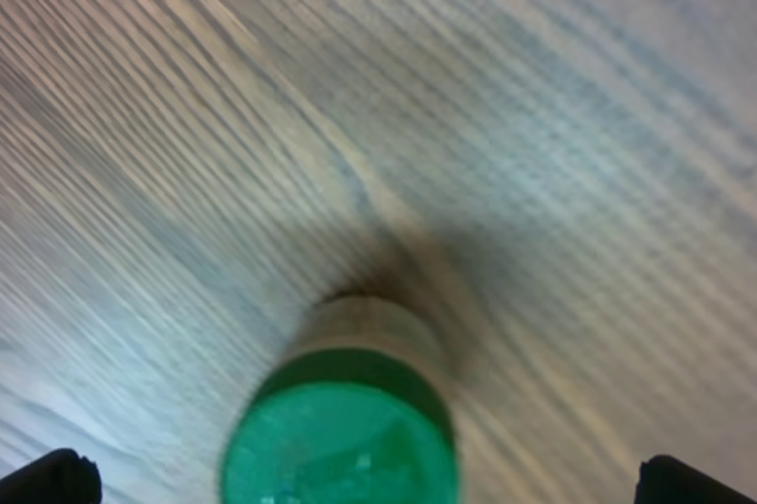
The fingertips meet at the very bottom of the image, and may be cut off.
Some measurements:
Question: From the tips of the fingers, how far forward along the approach axis is the green lid in centimetres? Roughly is fine. Answer in a sentence.
Answer: The gripper's remaining advance to be level with the green lid is 3cm.

Question: Determine whether the gripper is lined up with the green lid to a tolerance of 5cm.
Answer: Yes.

